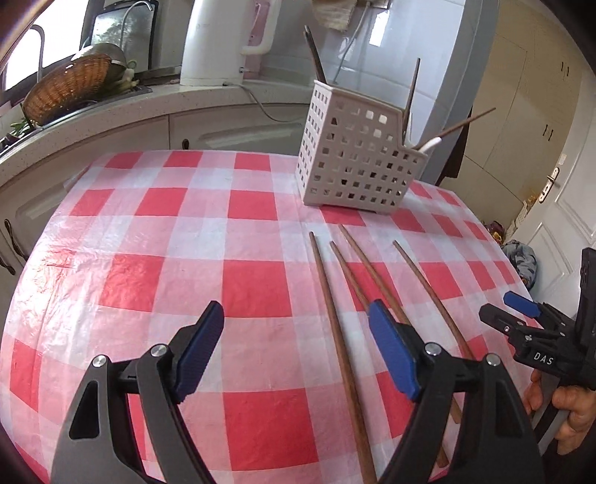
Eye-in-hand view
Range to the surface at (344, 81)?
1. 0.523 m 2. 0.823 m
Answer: 1.
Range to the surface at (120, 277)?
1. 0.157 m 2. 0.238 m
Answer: 1.
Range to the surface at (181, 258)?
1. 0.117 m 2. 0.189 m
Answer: 2.
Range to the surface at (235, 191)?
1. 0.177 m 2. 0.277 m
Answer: 2.
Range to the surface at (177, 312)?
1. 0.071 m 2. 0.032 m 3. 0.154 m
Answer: 3.
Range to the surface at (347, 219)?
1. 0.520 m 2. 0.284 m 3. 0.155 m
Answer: 2.
